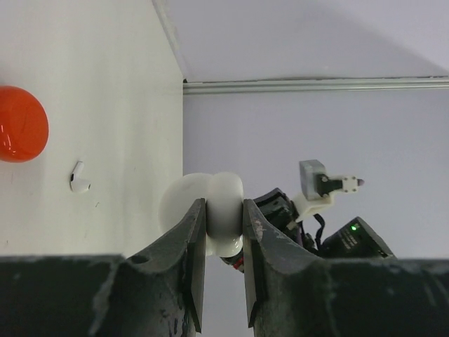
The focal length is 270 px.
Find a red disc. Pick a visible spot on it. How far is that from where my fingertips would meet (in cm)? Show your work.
Where the fingertips would meet: at (224, 203), depth ≈ 14.9 cm
Red disc: at (24, 122), depth ≈ 17.5 cm
Ahead = object depth − fingertip depth = 17.5 − 14.9 = 2.6 cm
Right of the fingertips ≈ -13.0 cm
Down from the fingertips ≈ -4.9 cm
Total distance = √(ahead² + right² + down²) = √(2.6² + (-13.0)² + (-4.9)²) = 14.1 cm
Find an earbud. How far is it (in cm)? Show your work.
Pixel: (80, 185)
Edges: (74, 168), (83, 193)
Size in pixels = √((83 − 74)² + (193 − 168)²) = 27 px
Actual size ≈ 2.5 cm
Depth = focal length × actual size ÷ size in pixels = 270 × 2.5 ÷ 27 = 25.0 cm
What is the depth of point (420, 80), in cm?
87.3
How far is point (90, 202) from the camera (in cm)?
29.1
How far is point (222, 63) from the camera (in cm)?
78.3
